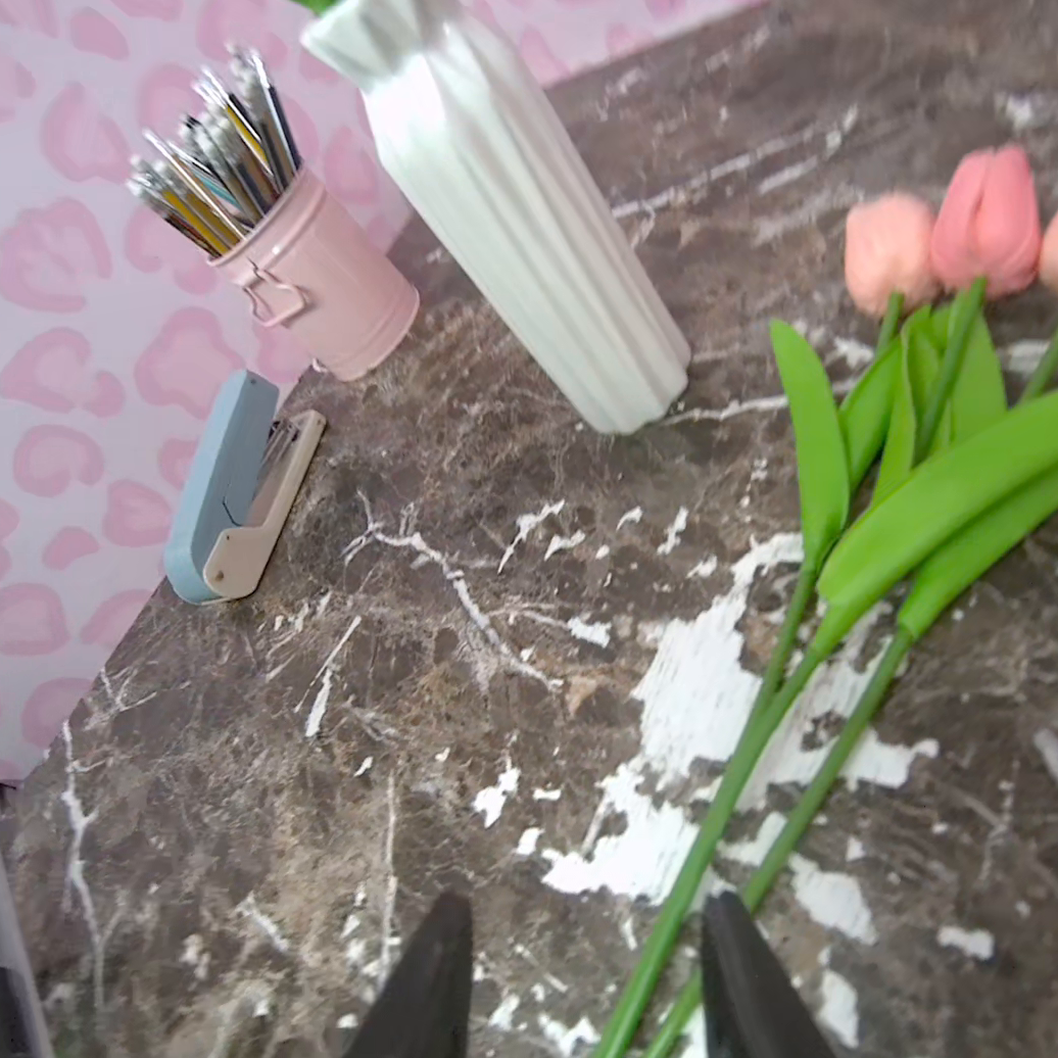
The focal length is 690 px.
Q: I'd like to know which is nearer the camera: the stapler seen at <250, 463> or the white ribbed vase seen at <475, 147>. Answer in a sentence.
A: Looking at the stapler seen at <250, 463> and the white ribbed vase seen at <475, 147>, what sits nearer the lens is the white ribbed vase.
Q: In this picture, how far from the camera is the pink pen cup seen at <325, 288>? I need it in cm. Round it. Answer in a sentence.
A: The pink pen cup seen at <325, 288> lies at roughly 47 cm from the camera.
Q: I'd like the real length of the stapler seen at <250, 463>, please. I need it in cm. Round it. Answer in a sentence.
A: Judging from the image, the stapler seen at <250, 463> is about 15 cm long.
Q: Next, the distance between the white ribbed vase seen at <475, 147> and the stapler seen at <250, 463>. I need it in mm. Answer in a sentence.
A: The distance of the white ribbed vase seen at <475, 147> from the stapler seen at <250, 463> is about 310 mm.
